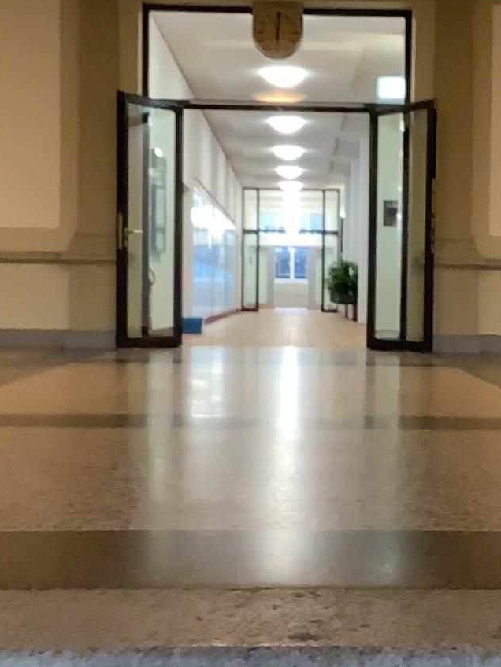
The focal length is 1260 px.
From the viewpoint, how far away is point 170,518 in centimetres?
290

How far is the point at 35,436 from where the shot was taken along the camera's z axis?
4.11 m

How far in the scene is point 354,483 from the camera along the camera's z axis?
333 cm

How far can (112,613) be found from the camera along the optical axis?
6.91 ft

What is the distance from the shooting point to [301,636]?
198cm
